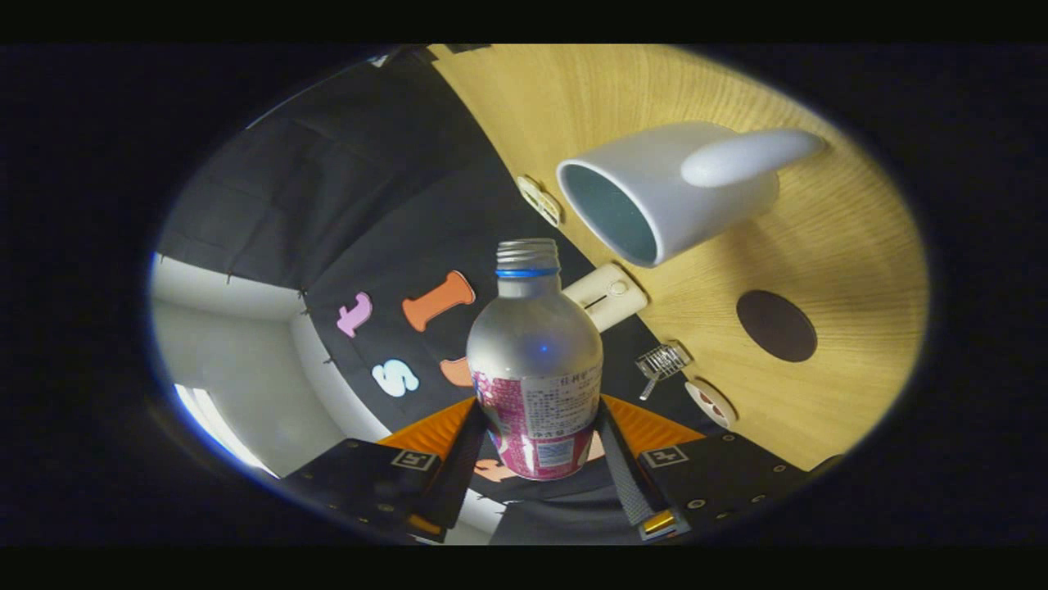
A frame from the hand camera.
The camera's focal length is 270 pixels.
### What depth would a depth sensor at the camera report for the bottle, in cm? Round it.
around 10 centimetres

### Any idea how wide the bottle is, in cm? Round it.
around 6 centimetres

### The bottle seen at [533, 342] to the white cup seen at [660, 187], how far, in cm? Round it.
around 8 centimetres

